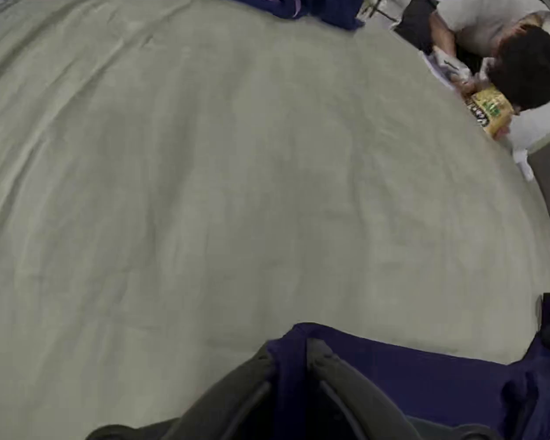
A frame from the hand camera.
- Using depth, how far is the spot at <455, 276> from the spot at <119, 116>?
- About 315 millimeters.
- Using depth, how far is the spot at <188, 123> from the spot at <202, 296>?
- About 117 millimeters.
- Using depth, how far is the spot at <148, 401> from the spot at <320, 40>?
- About 420 millimeters.
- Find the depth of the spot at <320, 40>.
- About 294 millimeters.
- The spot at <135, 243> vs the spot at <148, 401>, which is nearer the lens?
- The spot at <148, 401>.
